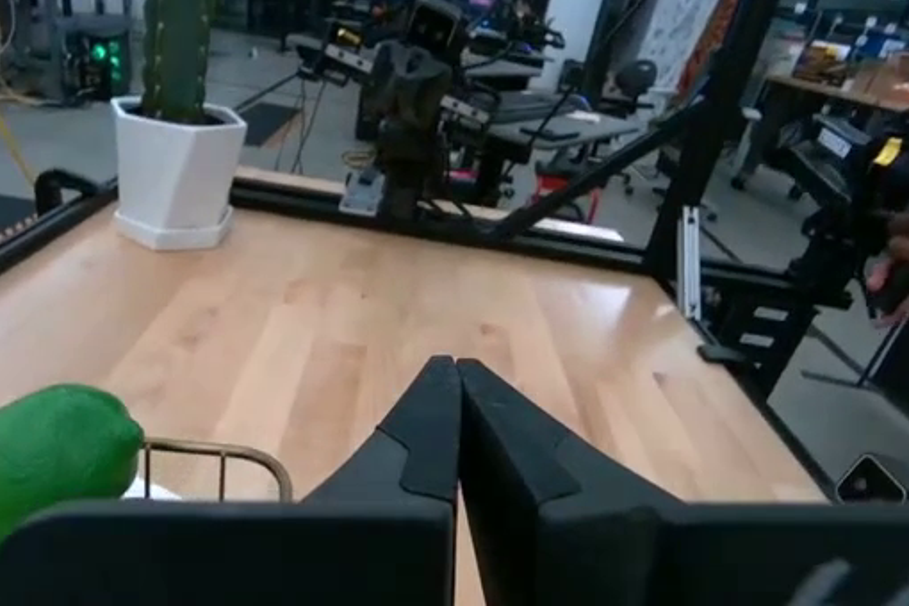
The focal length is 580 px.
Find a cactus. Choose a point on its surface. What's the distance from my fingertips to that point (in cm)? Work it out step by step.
Where the fingertips would meet: at (453, 391), depth ≈ 11.0 cm
Cactus: at (184, 36), depth ≈ 56.5 cm
Forward = object depth − fingertip depth = 56.5 − 11.0 = 45.5 cm
Right of the fingertips ≈ -22.3 cm
Down from the fingertips ≈ -26.9 cm
Distance = √(forward² + right² + down²) = √(45.5² + (-22.3)² + (-26.9)²) = 57.4 cm
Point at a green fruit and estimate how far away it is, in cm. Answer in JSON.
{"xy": [45, 453], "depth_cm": 17.2}
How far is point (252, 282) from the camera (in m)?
0.600
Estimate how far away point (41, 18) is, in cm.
449.7
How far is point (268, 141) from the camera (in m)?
4.106
